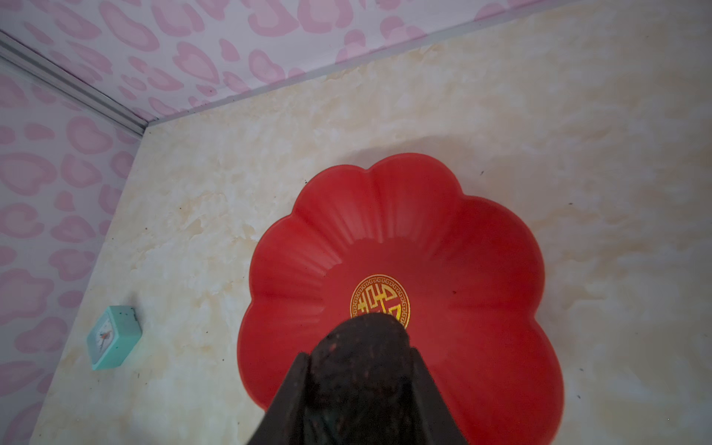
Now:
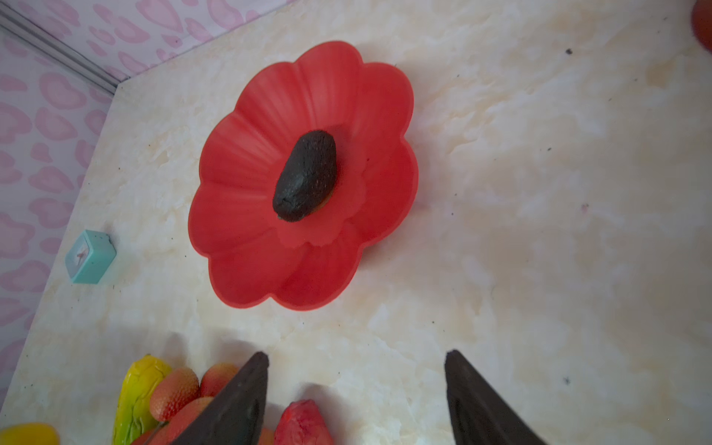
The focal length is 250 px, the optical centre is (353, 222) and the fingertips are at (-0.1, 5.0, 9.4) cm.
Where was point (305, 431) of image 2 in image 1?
out of view
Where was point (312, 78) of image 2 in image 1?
[388, 188]
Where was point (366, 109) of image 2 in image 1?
[457, 239]
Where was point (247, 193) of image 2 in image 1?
[303, 304]
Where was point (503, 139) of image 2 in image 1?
[645, 306]
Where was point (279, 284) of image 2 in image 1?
out of view
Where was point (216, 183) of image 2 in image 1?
[269, 296]
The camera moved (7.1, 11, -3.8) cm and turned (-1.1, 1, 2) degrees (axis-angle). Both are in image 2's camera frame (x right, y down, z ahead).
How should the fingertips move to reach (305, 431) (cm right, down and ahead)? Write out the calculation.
In image 1: out of view, so can't triangulate
Depth ≈ 18.8 cm
Right of the camera ≈ -3.6 cm
Down from the camera ≈ 14.7 cm
Offset = (right, down, depth) - fingertips = (-3.6, 14.7, 18.8) - (-0.1, 5.0, 9.4) = (-3.5, 9.7, 9.4) cm
Between the fingers? no
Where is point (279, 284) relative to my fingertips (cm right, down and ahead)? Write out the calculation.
In image 1: out of view, so can't triangulate
Depth ≈ 21.8 cm
Right of the camera ≈ -6.5 cm
Down from the camera ≈ 5.0 cm
Offset = (right, down, depth) - fingertips = (-6.5, 5.0, 21.8) - (-0.1, 5.0, 9.4) = (-6.4, 0.0, 12.4) cm
Between the fingers? no
